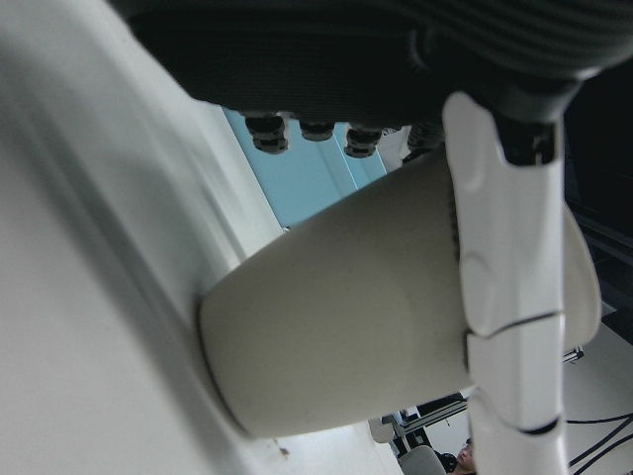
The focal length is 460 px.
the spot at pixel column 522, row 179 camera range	2.8 inches
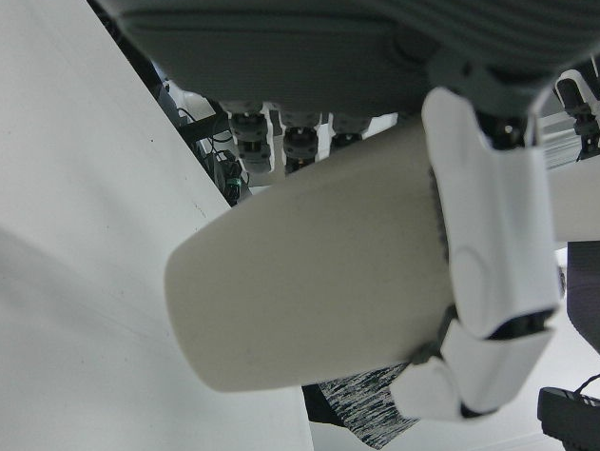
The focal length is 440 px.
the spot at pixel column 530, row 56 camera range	2.4 inches
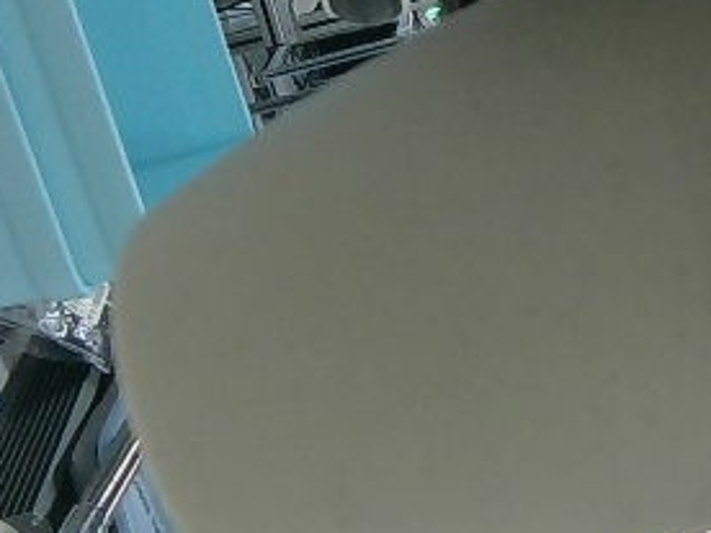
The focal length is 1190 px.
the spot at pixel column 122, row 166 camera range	18.0 inches
